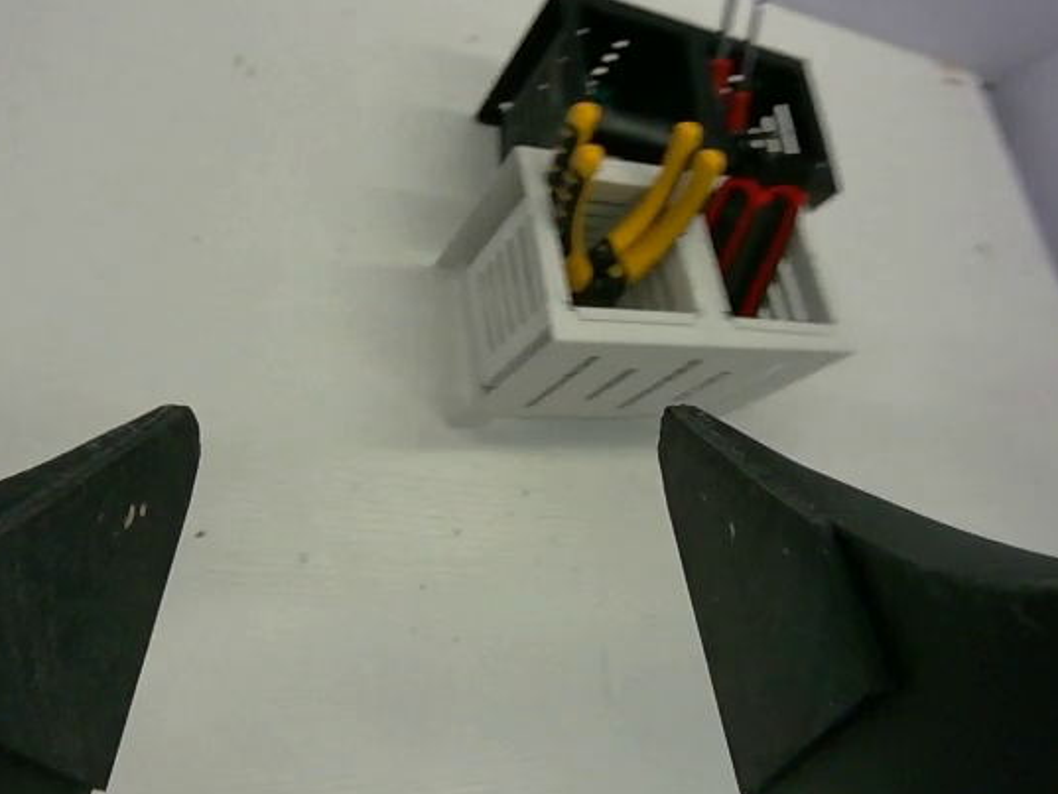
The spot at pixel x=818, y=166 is 12.9 cm above the table.
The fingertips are 26.5 cm off the table.
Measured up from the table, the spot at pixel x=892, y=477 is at 0.0 cm.
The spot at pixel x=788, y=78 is 12.5 cm above the table.
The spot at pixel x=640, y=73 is 9.5 cm above the table.
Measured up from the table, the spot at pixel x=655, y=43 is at 11.8 cm.
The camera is 40.0 cm above the table.
